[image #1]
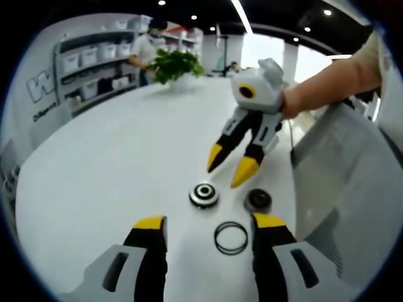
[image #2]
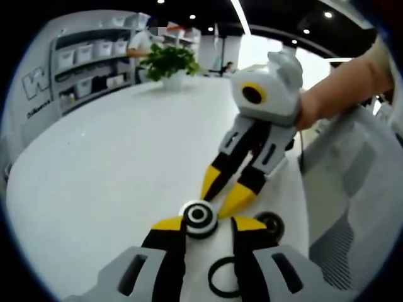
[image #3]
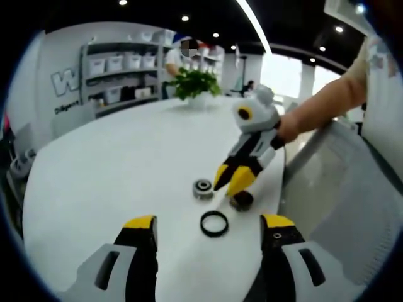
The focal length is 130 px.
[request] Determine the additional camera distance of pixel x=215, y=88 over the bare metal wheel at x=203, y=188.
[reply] Approximately 0.58 m
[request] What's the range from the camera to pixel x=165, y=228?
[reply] Approximately 0.18 m
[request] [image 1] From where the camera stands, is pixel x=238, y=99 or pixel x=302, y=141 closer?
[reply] Pixel x=238, y=99
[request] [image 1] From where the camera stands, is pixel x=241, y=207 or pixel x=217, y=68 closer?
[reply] Pixel x=241, y=207
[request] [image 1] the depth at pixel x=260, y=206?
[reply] Approximately 0.17 m
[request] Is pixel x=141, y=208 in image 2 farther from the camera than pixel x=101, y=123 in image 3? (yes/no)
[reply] No
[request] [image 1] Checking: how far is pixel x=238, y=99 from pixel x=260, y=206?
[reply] Approximately 0.17 m
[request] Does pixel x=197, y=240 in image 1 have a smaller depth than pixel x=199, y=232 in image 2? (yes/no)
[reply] No
